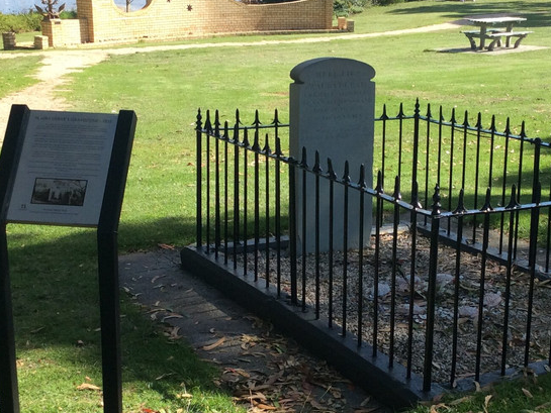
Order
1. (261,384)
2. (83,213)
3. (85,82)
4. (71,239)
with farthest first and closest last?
(85,82) → (71,239) → (261,384) → (83,213)

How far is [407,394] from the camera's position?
17.1ft

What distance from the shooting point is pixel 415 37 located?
3072cm

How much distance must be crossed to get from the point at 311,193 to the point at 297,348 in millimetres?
2362

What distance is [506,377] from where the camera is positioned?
5.40 metres

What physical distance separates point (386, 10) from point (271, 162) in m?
33.5

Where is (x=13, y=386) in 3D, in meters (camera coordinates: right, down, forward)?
(-1.20, 0.83, 4.41)

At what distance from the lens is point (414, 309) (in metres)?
6.77

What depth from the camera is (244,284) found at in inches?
283

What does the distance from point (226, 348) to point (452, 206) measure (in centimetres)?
410

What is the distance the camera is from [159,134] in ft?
47.0

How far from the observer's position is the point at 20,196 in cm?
427

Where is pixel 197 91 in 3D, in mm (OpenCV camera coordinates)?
(-1534, -2278, 19008)

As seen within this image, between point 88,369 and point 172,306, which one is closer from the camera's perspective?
point 88,369

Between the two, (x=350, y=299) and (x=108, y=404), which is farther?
(x=350, y=299)

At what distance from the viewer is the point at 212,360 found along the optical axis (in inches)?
242

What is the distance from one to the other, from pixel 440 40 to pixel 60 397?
993 inches

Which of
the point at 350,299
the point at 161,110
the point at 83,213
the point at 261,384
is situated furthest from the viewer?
the point at 161,110

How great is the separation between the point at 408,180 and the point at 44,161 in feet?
23.6

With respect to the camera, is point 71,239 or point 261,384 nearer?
point 261,384

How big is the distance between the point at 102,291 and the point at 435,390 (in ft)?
6.68

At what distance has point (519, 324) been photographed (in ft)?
21.4

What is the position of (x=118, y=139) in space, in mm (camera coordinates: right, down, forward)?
(-693, -295, 4265)
